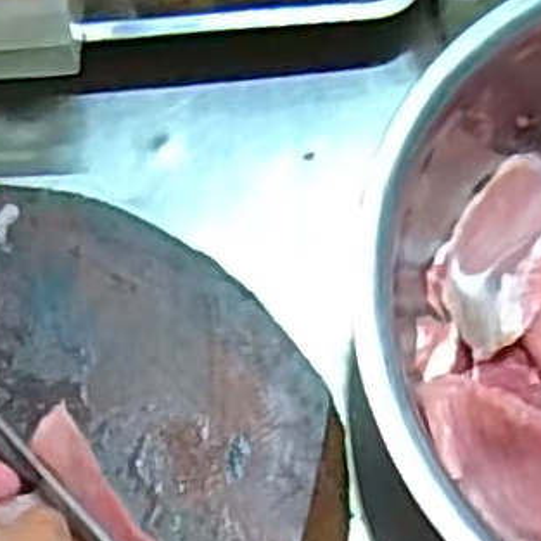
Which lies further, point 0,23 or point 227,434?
point 0,23

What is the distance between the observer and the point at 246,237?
66.1 centimetres

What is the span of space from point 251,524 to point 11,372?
13.7 cm

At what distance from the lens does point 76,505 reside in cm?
48.2

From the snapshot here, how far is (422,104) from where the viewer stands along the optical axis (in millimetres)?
562

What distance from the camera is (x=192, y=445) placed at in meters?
0.530

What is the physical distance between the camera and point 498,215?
60.9 centimetres

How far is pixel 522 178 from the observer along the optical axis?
616mm

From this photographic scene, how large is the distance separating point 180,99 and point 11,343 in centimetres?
21.7

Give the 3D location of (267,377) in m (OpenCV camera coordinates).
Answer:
(-0.001, 0.051, 0.542)

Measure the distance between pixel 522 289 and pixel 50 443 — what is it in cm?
23.3

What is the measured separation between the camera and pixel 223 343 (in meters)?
0.549

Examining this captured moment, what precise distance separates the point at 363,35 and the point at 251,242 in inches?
6.30

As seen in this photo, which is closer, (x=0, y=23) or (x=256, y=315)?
(x=256, y=315)

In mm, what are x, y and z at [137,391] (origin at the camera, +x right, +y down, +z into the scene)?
(-63, 58, 543)

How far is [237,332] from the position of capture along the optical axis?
0.552 meters

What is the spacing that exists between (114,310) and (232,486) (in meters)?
0.106

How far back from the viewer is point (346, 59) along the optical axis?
71.9 centimetres

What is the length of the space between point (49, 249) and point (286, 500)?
174mm

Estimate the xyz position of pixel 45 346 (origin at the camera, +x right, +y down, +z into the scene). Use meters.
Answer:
(-0.108, 0.037, 0.554)
